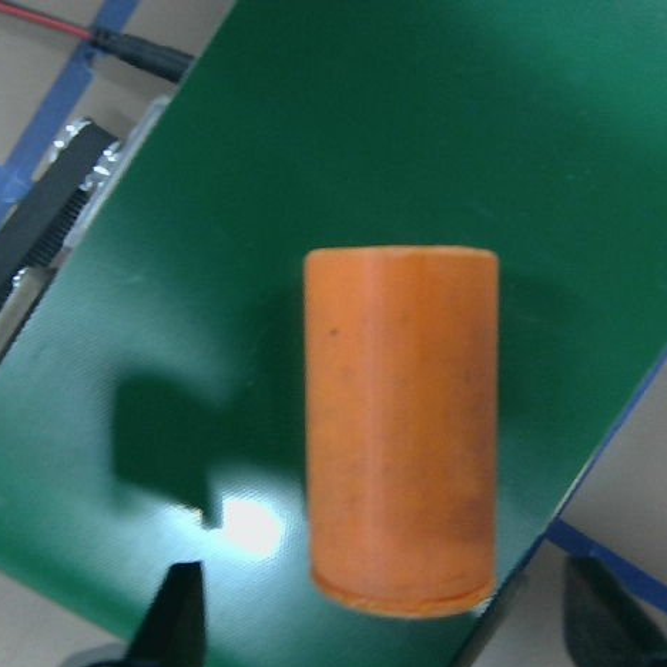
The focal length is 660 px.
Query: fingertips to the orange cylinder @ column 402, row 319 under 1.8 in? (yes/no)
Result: No.
